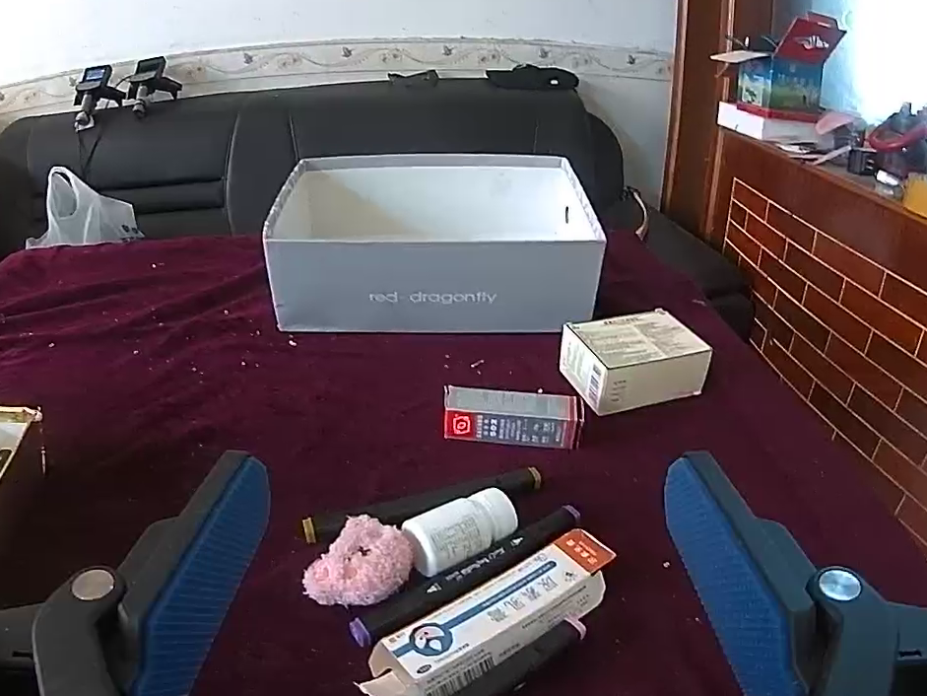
(1) In the wrist camera image, does the white box at [635, 363] need to be moved right or left to be at the long white-and-blue box at [491, 627]?
a) left b) right
Solution: a)
(2) Which way in the image, up or down, should the robot move the red box at [512, 417] to put it at the white bottle?
a) up b) down
Solution: b)
(3) Taking the open grey shoe box at [433, 287] as the fixed target, in which direction, right or left, must the white box at [635, 363] travel within the frame?
a) right b) left
Solution: b)
(4) With the open grey shoe box at [433, 287] as the destination, does the white bottle travel closer to the camera or farther from the camera?
a) closer b) farther
Solution: b)
(5) Assuming the open grey shoe box at [433, 287] stays put, should the red box at [512, 417] be carried down or up in the picture to reach it?
a) up b) down
Solution: a)
(6) Within the camera frame, is the long white-and-blue box at [491, 627] situated up or down from the open grey shoe box at [433, 287]?
a) down b) up
Solution: a)
